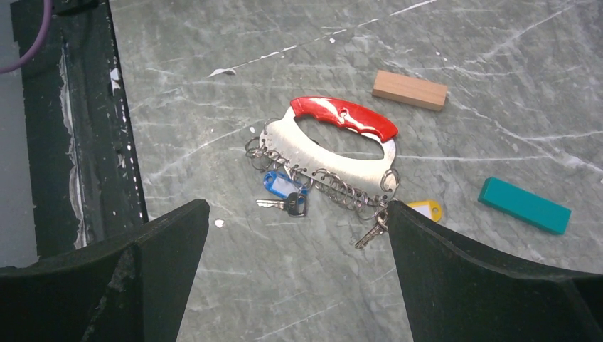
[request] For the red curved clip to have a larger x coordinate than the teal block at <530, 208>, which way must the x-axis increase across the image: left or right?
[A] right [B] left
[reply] B
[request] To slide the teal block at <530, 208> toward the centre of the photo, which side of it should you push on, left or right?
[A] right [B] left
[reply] A
